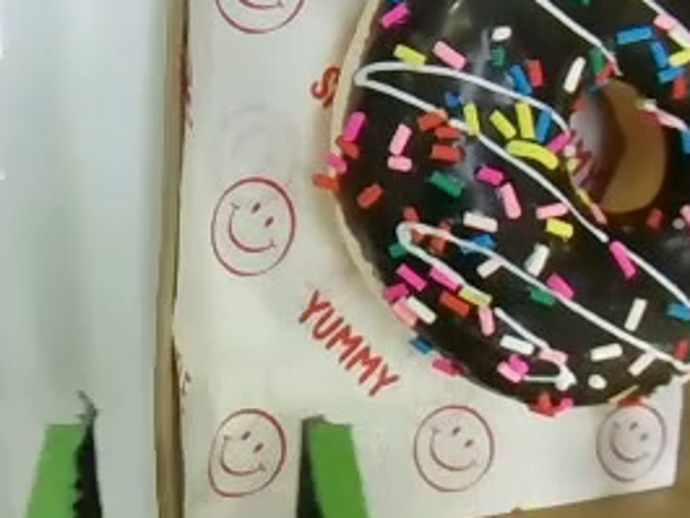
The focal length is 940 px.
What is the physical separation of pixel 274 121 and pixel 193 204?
2.1 centimetres

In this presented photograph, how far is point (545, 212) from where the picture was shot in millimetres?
147

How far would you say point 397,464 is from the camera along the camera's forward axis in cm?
18.7

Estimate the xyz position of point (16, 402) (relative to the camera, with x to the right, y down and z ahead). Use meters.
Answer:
(-0.058, 0.026, 0.161)

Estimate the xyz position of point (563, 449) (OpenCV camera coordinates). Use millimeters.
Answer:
(48, 41, 200)

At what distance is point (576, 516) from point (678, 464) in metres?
0.03

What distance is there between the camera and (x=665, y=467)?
0.21m

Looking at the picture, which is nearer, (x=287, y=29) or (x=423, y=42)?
(x=423, y=42)

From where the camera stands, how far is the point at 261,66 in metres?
0.16

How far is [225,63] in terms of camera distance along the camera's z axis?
6.36 inches

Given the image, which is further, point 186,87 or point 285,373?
point 285,373

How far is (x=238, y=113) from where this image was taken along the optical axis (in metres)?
0.16

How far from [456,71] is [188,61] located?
0.04m

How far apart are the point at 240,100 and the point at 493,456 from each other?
91mm

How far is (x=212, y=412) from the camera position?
172mm

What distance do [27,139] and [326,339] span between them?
6.6cm

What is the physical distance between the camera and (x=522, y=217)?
0.479ft

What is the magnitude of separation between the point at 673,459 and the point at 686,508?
0.040ft

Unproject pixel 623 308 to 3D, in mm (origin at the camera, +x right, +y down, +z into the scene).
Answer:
(47, 8, 153)

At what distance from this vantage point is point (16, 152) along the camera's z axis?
0.15 meters

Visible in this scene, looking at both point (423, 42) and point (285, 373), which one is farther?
point (285, 373)
